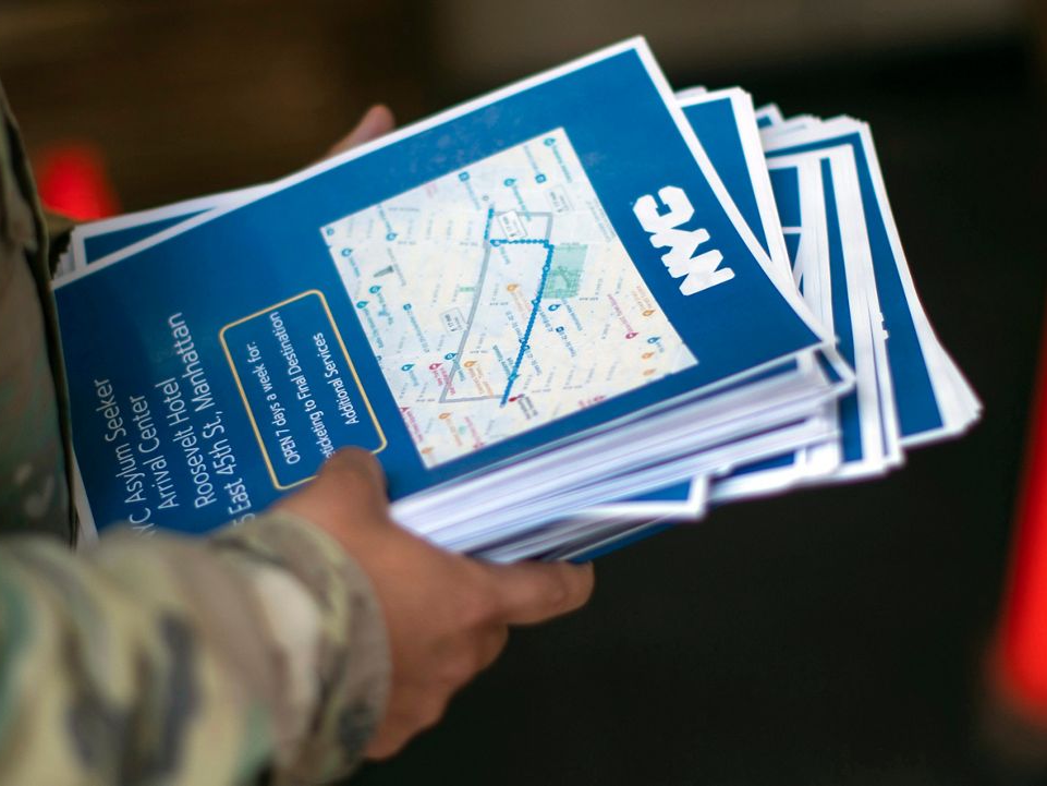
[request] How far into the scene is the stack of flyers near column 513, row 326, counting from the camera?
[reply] About 61.1 cm.
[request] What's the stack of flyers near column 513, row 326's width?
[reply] Probably around 15.3 cm.
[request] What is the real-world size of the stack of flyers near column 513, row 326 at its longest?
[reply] Around 28.0 cm, longest side.
